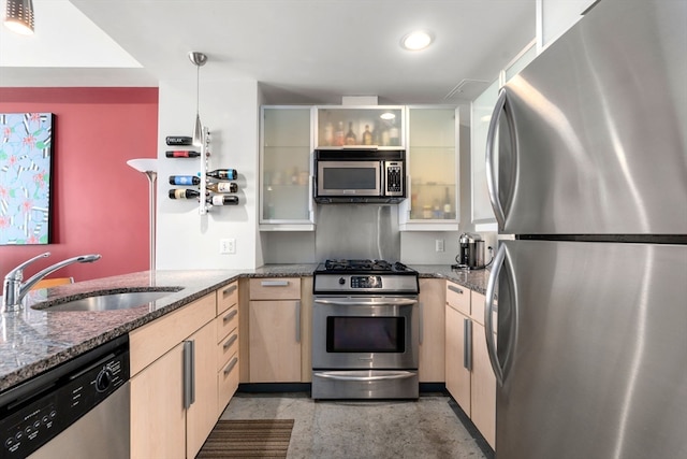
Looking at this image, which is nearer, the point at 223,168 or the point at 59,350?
the point at 59,350

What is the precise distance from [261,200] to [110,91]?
1622 millimetres

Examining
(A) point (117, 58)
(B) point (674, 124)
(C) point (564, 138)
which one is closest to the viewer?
(B) point (674, 124)

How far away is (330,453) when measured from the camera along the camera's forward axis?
169 centimetres

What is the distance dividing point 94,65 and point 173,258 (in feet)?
5.12

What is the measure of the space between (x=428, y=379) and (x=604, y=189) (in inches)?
79.9

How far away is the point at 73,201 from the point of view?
2.66 metres

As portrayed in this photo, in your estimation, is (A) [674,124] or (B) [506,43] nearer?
(A) [674,124]

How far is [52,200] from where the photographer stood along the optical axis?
264cm

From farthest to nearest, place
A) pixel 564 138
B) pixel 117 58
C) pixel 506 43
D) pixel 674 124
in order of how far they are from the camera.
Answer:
pixel 117 58, pixel 506 43, pixel 564 138, pixel 674 124

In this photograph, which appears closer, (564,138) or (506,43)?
(564,138)

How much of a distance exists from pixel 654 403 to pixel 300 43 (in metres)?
2.19

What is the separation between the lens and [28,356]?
2.25 ft

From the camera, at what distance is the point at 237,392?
2309 millimetres

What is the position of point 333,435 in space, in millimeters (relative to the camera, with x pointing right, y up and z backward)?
(-60, -1213, -1835)

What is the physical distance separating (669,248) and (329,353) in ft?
6.57

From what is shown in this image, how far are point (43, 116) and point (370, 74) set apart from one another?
2774 millimetres

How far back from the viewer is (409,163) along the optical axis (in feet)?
8.61

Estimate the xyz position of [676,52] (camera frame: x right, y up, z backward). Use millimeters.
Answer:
(529, 281, -495)

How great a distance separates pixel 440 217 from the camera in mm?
2652

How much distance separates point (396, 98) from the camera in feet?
9.04

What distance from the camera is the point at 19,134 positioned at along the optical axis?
8.66ft

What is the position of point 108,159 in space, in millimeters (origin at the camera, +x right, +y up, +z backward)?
(-2021, 601, -2688)
